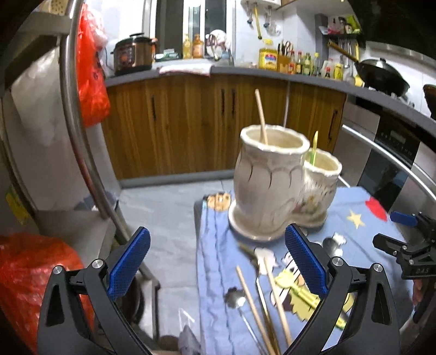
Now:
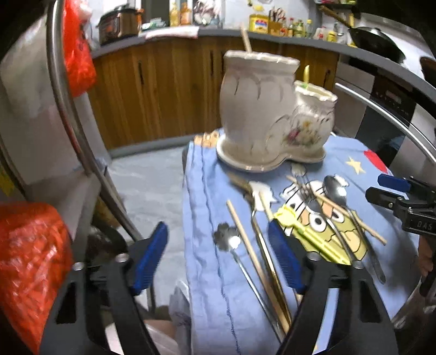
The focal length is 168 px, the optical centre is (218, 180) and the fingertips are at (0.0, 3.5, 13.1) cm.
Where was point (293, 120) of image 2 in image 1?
[299, 198]
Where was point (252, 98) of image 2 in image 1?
[264, 187]
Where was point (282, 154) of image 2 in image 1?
[286, 221]
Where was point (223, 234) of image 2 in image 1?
[232, 295]
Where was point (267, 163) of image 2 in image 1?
[272, 232]
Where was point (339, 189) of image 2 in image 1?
[336, 250]
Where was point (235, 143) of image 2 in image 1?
[246, 215]
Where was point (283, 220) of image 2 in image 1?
[282, 282]
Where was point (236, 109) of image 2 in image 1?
[248, 191]
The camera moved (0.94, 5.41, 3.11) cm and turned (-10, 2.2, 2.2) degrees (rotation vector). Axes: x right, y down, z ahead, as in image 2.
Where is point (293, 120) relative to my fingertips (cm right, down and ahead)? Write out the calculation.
Same point in image 1: (299, 198)
Lens distortion: too large to triangulate
Estimated depth: about 17.3 cm
Right of the camera: about 8.7 cm
Down from the camera: about -7.0 cm
Offset = (right, down, depth) - fingertips = (8.7, -7.0, 17.3) - (0.0, 3.5, 13.1) = (8.7, -10.5, 4.2) cm
Between the fingers? no
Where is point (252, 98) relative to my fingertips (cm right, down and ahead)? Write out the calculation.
Same point in image 1: (264, 187)
Lens distortion: too large to triangulate
Estimated depth: about 15.0 cm
Right of the camera: about 3.4 cm
Down from the camera: about -8.1 cm
Offset = (right, down, depth) - fingertips = (3.4, -8.1, 15.0) - (0.0, 3.5, 13.1) = (3.4, -11.6, 1.9) cm
Between the fingers? no
